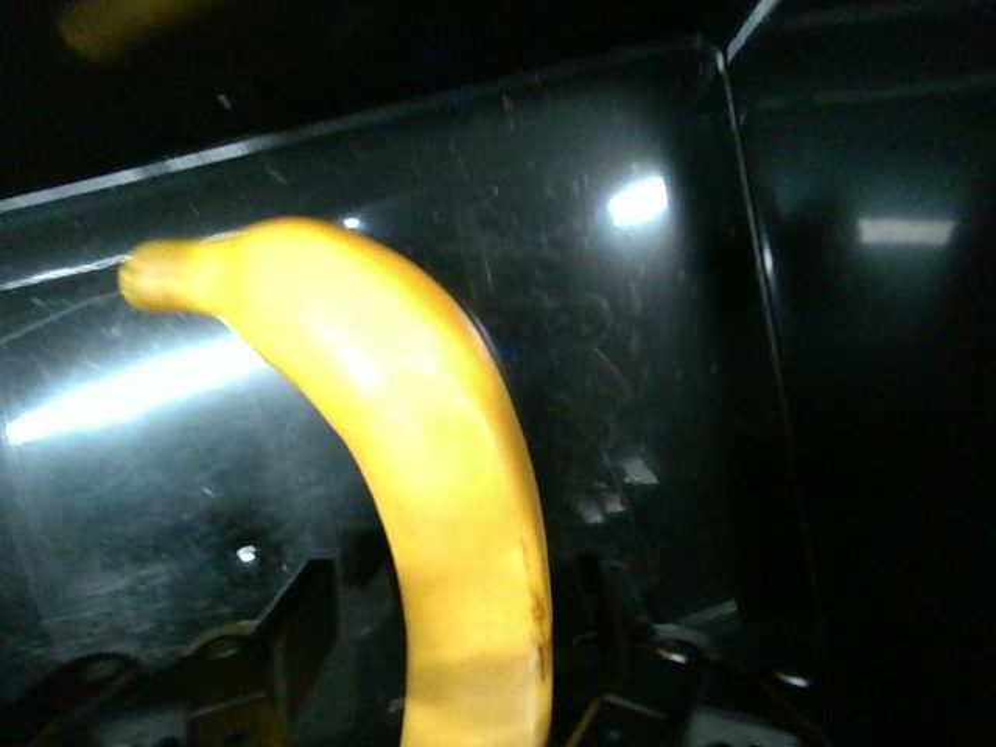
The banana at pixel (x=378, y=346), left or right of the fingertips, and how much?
Left by 0.014 m.
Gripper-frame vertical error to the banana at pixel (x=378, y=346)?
Up by 0.073 m.
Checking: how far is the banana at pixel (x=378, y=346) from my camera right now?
0.117 m.
